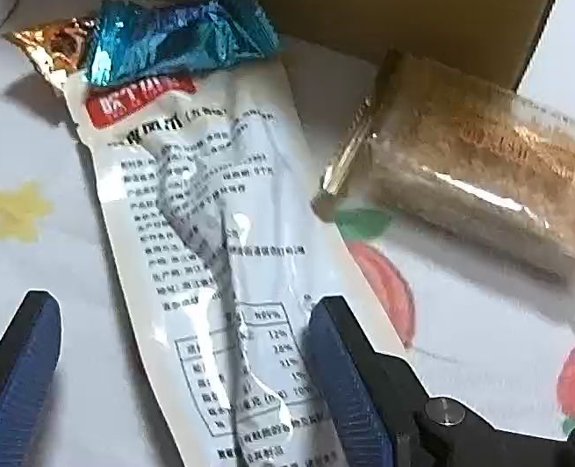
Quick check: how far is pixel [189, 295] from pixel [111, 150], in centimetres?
5.9

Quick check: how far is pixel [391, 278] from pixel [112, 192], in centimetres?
8.4

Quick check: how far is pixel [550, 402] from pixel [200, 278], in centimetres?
10.3

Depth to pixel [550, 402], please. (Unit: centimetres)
13.4

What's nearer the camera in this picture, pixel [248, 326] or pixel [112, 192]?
pixel [248, 326]

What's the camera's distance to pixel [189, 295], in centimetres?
13.0

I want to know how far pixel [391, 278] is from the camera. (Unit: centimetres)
15.2

